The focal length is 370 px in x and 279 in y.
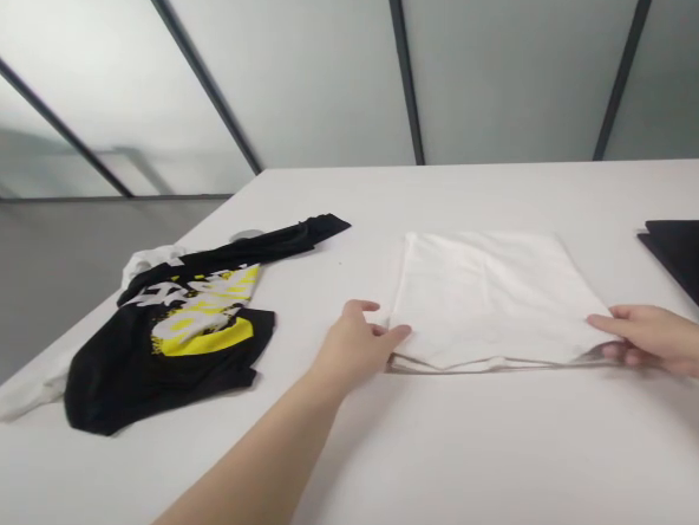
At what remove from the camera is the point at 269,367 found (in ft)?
1.688

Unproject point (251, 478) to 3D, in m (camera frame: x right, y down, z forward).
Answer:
(-0.074, 0.230, 0.320)

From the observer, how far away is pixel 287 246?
71.9 centimetres

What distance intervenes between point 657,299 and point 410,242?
0.412 m

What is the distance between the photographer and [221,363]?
521mm

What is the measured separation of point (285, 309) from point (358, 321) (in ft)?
0.603

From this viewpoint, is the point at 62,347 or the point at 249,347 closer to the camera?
the point at 249,347

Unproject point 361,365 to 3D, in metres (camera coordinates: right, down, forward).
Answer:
(0.016, 0.144, 0.395)

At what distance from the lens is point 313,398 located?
1.146ft

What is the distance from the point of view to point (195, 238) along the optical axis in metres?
0.840

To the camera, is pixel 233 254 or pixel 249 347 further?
pixel 233 254

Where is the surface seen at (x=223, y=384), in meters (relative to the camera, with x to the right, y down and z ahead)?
(-0.145, 0.199, 0.501)

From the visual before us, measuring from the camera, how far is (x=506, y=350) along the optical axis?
0.413m

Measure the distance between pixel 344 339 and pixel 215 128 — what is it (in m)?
2.333

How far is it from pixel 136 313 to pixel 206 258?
0.503 feet

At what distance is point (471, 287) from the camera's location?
0.523m

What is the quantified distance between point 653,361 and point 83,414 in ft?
2.196

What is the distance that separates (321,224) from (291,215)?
3.43 inches

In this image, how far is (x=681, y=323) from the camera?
30.2 centimetres

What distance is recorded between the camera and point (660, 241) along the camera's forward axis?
520mm
